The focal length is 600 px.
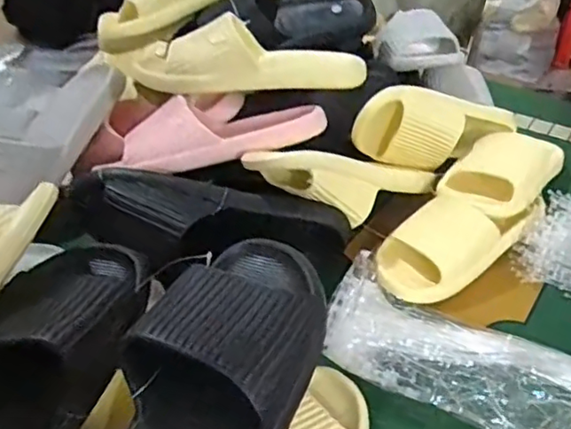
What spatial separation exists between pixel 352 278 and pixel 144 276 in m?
0.18

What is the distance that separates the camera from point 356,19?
849mm

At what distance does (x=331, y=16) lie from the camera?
2.804ft

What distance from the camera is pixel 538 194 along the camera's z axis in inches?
26.98

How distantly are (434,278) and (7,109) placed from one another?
69.9 centimetres

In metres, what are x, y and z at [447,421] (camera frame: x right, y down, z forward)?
(0.133, 0.171, 0.466)

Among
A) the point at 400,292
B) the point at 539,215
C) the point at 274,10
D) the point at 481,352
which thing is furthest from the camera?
the point at 274,10

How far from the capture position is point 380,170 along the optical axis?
2.170ft

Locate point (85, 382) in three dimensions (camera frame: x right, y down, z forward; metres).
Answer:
(-0.141, 0.122, 0.447)

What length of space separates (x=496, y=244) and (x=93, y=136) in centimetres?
48.7

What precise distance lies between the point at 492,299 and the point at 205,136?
347mm

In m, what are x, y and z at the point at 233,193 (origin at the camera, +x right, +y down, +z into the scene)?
(-0.046, -0.018, 0.597)

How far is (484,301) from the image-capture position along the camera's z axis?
1.950 feet

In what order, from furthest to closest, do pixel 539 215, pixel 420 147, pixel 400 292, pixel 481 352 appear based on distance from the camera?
pixel 420 147 > pixel 539 215 > pixel 400 292 > pixel 481 352

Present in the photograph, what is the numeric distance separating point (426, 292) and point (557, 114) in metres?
0.67

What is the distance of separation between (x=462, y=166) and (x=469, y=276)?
150 millimetres

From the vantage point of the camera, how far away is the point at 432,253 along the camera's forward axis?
0.60 meters

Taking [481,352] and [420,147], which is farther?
[420,147]

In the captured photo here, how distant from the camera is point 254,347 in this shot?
1.328 ft

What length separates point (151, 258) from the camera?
54.2 cm

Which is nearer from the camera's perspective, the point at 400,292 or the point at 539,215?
the point at 400,292

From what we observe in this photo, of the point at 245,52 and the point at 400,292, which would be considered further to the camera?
the point at 245,52

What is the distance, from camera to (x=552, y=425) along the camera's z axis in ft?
1.45
